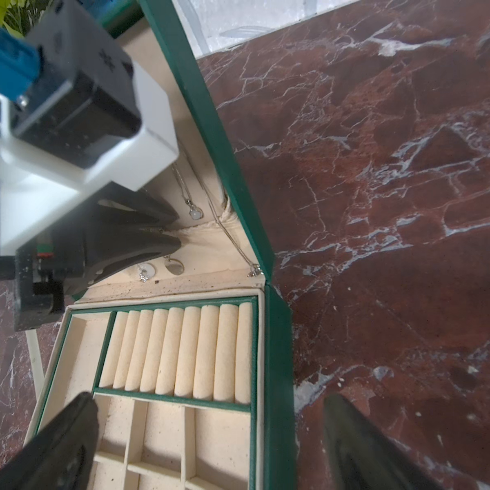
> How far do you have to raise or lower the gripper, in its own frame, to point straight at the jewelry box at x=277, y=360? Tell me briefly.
Go 63 mm down.
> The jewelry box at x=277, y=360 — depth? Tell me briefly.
Looks like 191 mm.
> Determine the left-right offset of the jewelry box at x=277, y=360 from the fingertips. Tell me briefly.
Roughly 46 mm to the right.
